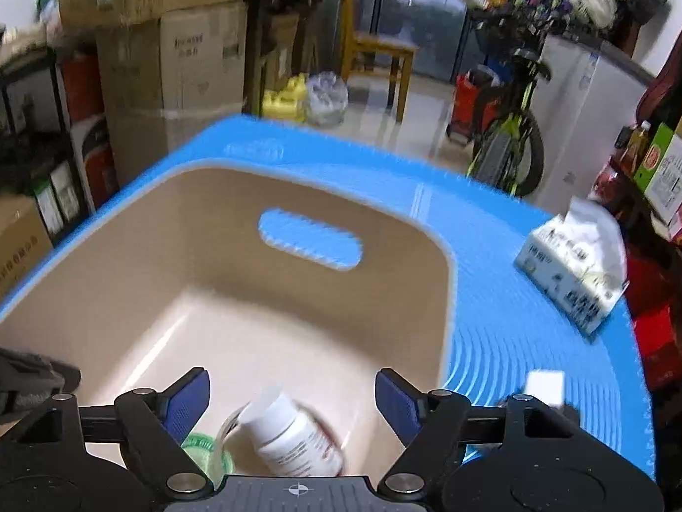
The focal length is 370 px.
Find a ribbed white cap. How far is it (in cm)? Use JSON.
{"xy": [268, 414], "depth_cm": 19.6}
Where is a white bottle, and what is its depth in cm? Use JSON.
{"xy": [290, 441], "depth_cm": 19.2}
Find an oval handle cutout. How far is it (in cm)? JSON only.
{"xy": [337, 249], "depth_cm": 38.3}
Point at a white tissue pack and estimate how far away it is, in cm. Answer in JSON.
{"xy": [574, 256], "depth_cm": 33.4}
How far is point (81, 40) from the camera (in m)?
0.728
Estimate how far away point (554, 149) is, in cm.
113.0
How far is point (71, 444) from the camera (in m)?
0.061
